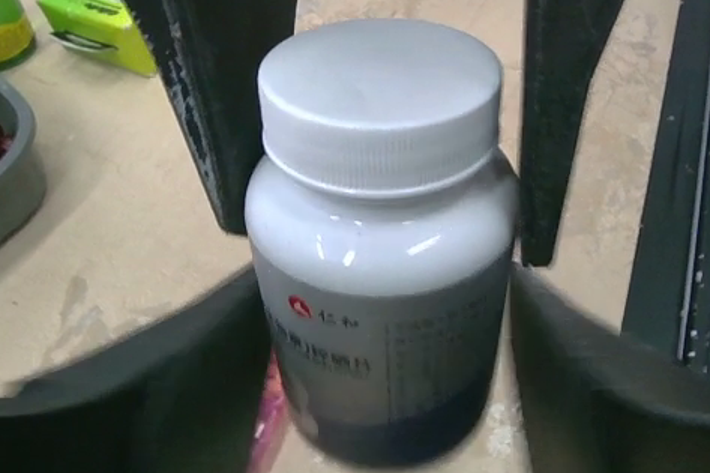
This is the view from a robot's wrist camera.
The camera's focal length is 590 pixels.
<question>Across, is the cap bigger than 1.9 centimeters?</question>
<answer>Yes</answer>
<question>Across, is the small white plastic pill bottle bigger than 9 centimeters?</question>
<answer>No</answer>
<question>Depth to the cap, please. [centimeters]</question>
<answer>8.4 centimeters</answer>
